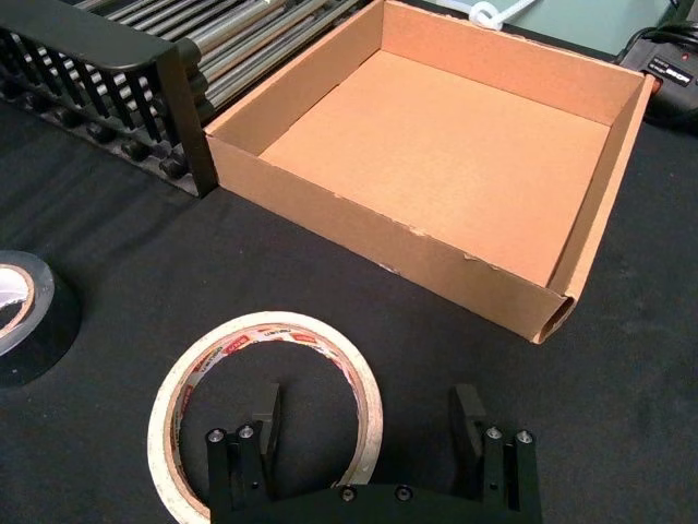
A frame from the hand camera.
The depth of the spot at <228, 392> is 185 mm.
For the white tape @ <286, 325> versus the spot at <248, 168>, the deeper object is the spot at <248, 168>.
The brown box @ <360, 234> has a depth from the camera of 217 mm.
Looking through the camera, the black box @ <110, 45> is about 186 mm away.
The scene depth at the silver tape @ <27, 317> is 177 mm.
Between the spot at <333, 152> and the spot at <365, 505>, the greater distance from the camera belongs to the spot at <333, 152>.
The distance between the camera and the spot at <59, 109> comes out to 275 mm.
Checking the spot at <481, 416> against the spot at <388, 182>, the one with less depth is the spot at <481, 416>.
